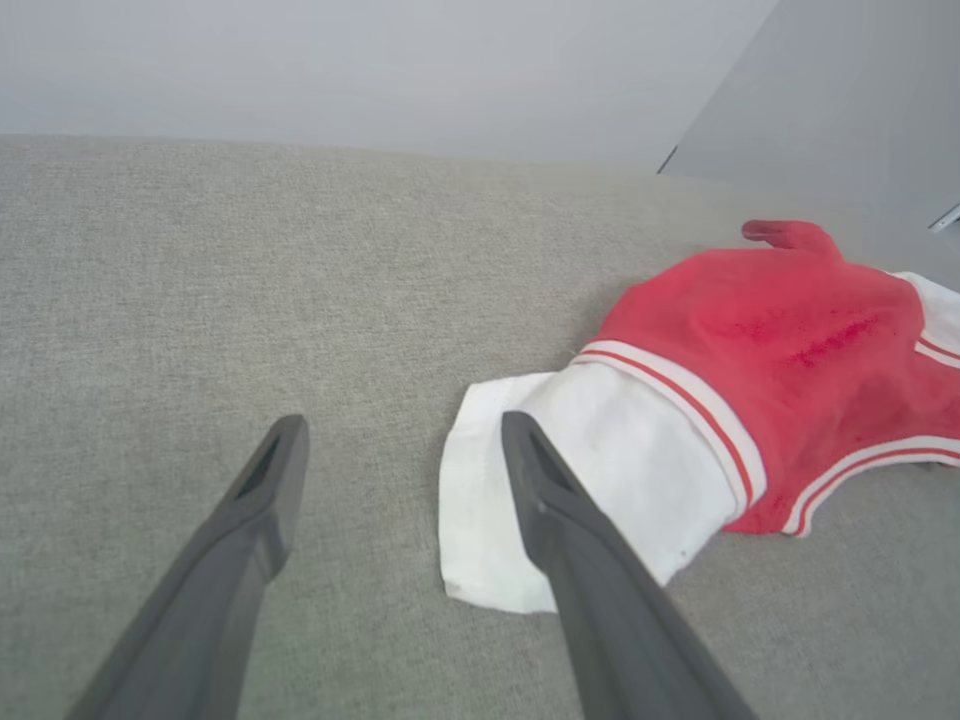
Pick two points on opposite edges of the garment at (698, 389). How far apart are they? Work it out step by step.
Actual size ≈ 12.9 cm
Endpoints: (657, 276), (750, 532)
Size in pixels = √((750 − 657)² + (532 − 276)²) = 272 px
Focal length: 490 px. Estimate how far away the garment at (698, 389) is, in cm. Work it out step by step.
Distance = focal length × actual size ÷ size in pixels = 490 × 12.9 ÷ 272 = 23.2 cm
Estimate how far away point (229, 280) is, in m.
0.24
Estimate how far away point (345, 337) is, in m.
0.24
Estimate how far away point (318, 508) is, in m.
0.19
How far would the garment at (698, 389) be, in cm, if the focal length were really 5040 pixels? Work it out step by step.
Distance = focal length × actual size ÷ size in pixels = 5040 × 12.9 ÷ 272 = 239.0 cm
